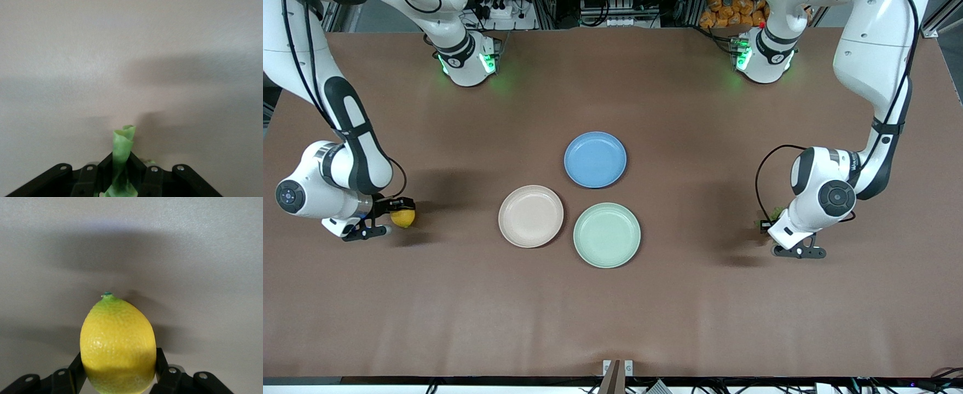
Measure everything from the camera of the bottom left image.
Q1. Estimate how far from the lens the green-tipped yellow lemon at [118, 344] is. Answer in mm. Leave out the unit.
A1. 105

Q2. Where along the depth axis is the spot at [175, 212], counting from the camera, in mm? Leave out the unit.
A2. 122

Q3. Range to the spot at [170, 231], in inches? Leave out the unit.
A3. 5.0

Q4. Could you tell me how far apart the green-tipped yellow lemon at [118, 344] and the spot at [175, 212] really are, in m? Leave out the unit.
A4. 0.107

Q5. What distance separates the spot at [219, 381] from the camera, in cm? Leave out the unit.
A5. 9.9

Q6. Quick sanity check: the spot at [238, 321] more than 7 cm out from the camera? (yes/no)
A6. Yes

